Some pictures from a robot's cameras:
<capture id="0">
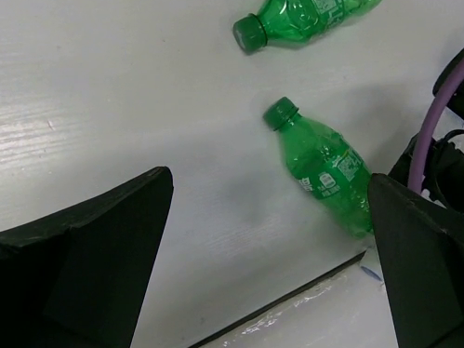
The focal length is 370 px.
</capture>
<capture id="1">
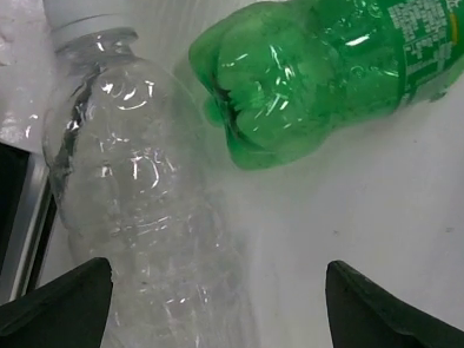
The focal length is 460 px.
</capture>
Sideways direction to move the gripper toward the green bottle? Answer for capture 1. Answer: Right.
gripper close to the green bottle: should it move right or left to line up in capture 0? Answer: Right.
